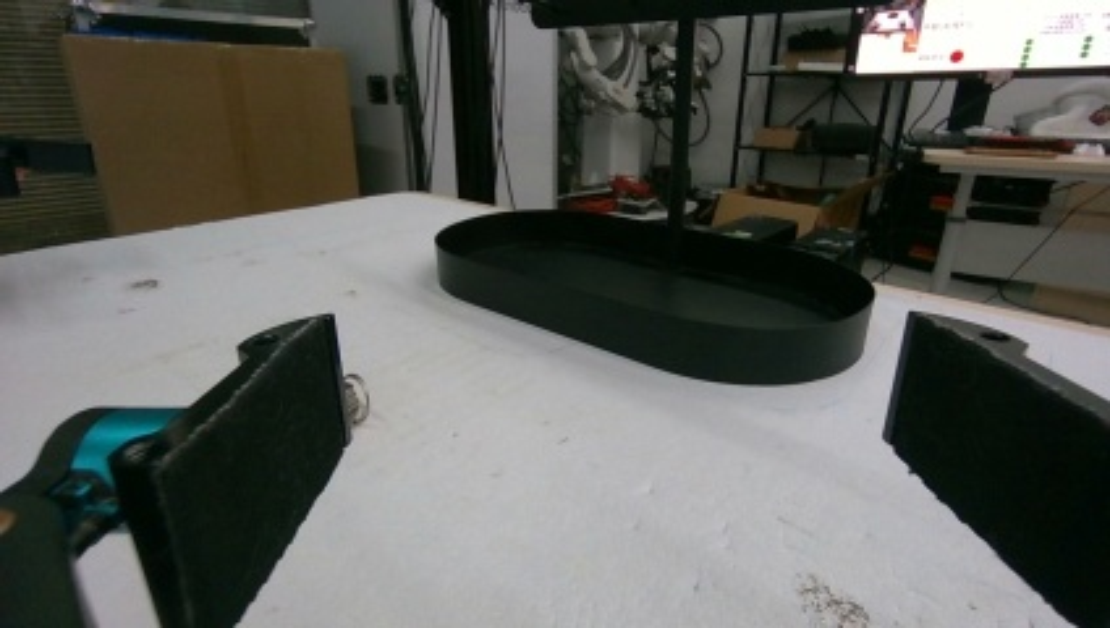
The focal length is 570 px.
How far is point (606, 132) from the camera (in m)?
3.140
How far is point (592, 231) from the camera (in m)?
0.475
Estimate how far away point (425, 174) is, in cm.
194.9
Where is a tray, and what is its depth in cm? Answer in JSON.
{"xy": [655, 294], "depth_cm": 37.8}
